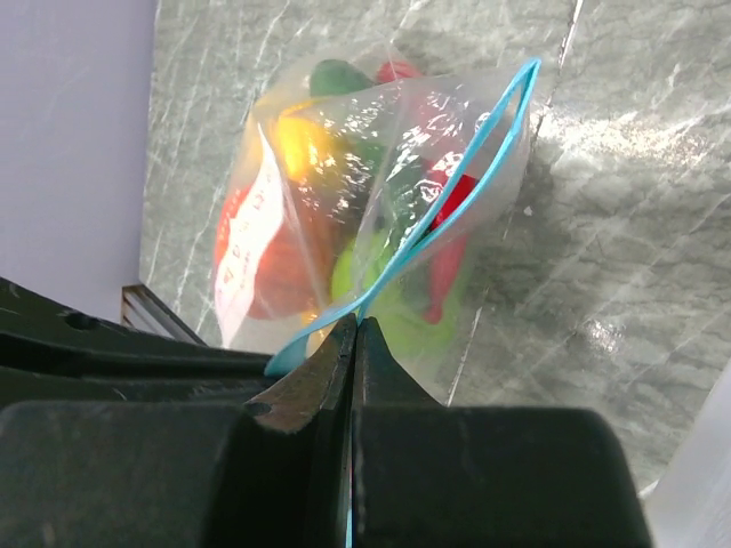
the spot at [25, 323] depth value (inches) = 5.0
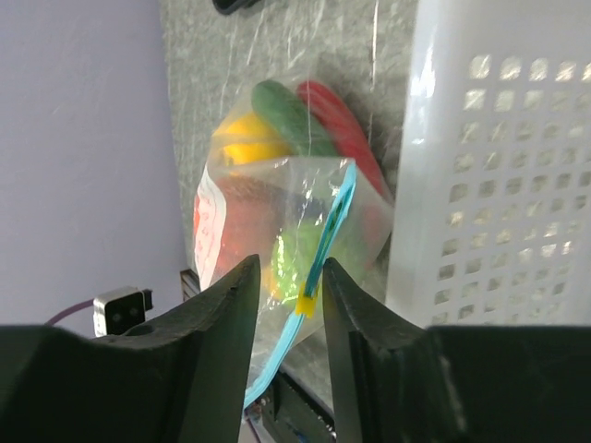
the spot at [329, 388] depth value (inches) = 15.5
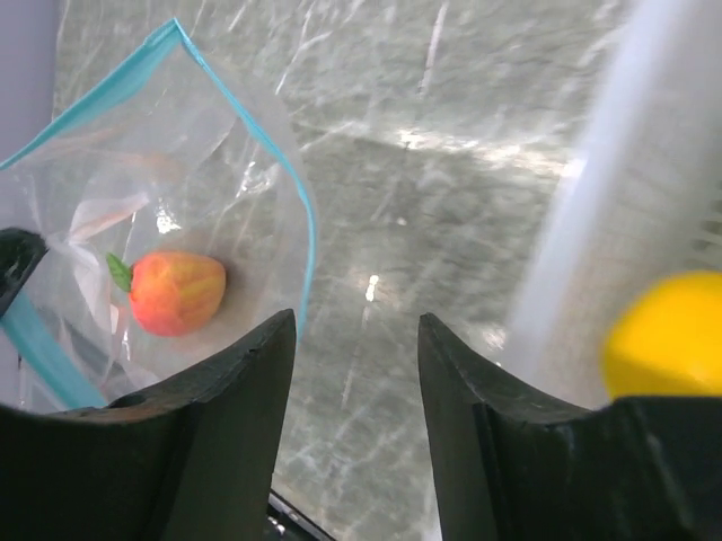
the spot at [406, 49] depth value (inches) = 11.1
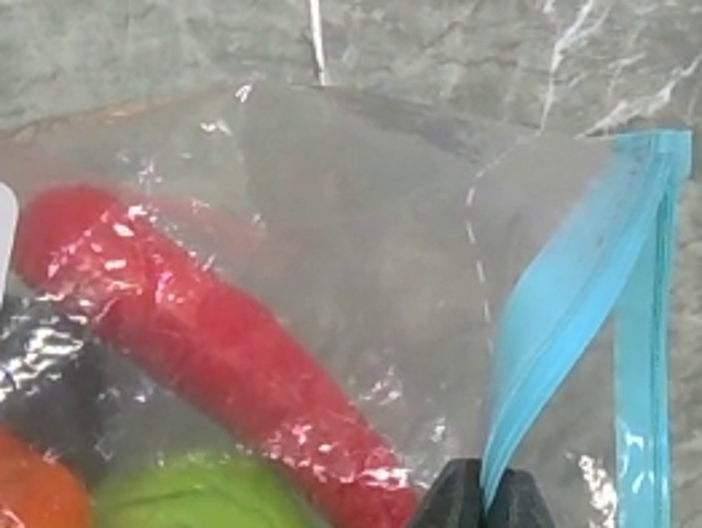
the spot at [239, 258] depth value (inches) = 12.7
